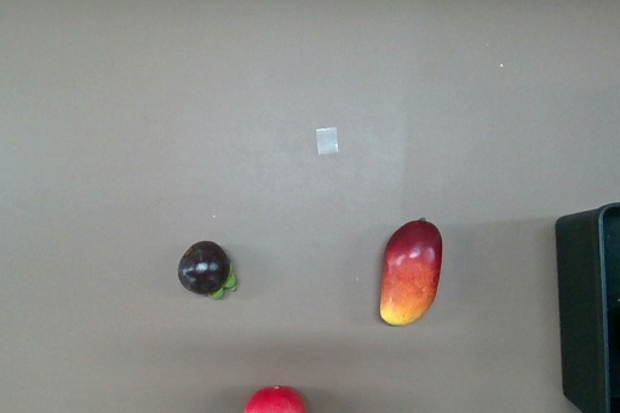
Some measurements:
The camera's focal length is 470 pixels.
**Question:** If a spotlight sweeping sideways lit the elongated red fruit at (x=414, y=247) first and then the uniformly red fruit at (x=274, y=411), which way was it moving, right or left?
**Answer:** left

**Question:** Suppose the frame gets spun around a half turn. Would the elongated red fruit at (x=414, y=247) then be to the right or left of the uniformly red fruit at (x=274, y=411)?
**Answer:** left

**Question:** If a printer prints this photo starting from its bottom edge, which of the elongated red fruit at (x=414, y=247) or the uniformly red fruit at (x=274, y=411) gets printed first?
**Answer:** the uniformly red fruit

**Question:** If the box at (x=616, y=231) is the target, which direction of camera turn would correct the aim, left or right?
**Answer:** right

